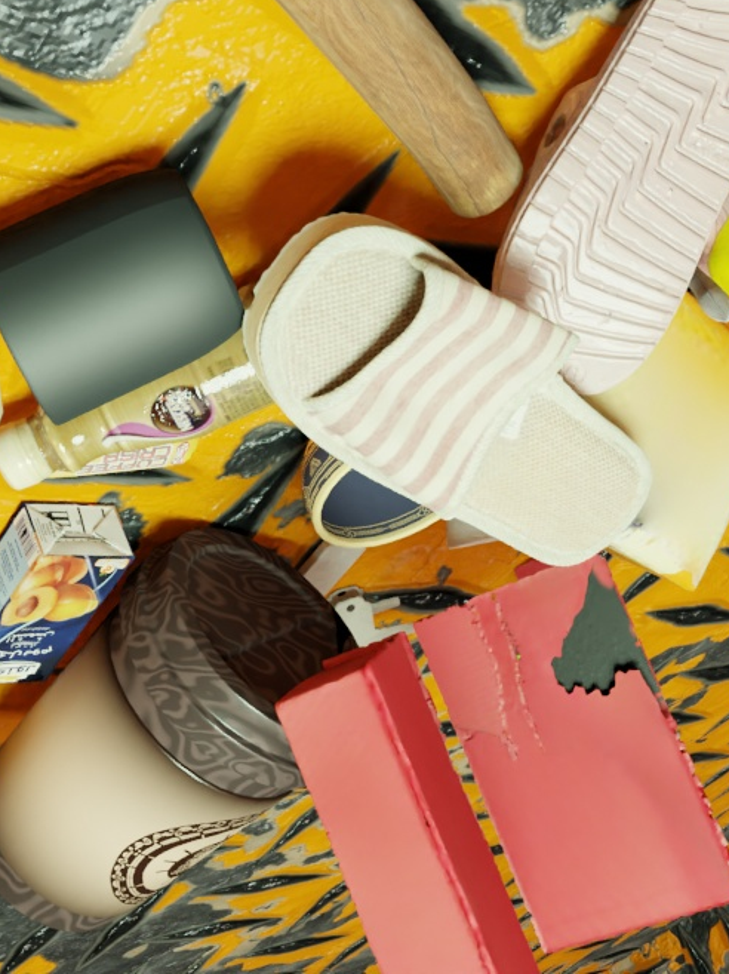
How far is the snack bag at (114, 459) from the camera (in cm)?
72.9
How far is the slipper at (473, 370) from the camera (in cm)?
63.6
